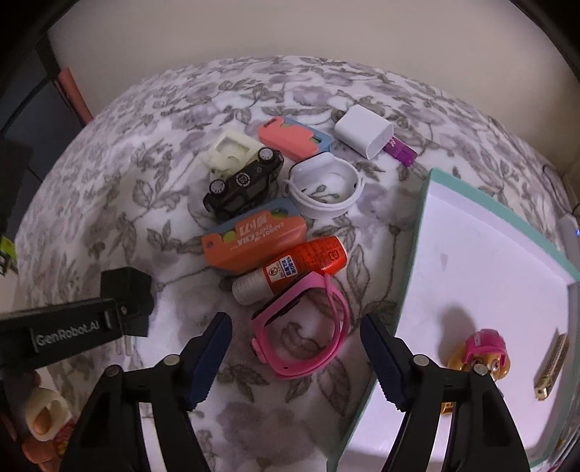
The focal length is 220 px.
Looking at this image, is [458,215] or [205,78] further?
[205,78]

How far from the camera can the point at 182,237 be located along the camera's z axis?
0.559 ft

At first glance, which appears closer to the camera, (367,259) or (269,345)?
(269,345)

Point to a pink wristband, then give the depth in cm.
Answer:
(308,334), 13.6 cm

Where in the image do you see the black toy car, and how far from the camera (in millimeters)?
(247, 182), 153 millimeters

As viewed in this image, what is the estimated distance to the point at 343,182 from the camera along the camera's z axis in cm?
18.1

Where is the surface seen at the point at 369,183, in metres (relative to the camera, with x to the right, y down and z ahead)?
(0.066, -0.063, 0.180)

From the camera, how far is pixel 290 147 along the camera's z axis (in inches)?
7.13

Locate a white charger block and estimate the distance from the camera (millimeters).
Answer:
[364, 133], 172 millimeters

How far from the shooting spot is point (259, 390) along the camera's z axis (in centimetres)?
12.3

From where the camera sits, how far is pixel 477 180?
173mm

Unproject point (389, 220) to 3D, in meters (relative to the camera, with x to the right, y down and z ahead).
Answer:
(0.076, -0.028, 0.164)

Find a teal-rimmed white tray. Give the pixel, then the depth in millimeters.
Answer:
[482,254], 143 millimeters

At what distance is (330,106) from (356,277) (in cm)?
20.5

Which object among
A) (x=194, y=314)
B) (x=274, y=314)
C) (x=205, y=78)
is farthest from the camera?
(x=205, y=78)

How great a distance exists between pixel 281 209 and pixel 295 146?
0.070 meters

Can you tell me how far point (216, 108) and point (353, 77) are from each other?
0.226 meters

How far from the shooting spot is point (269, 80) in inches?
10.93

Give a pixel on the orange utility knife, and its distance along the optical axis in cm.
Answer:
[254, 238], 14.1 cm

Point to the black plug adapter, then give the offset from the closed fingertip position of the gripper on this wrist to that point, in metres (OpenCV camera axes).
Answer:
(127,287), offset (-0.115, -0.015, -0.009)

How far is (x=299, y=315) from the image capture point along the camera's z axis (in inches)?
5.58

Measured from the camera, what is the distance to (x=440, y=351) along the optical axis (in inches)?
4.70

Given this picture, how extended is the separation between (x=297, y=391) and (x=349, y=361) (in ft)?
0.125
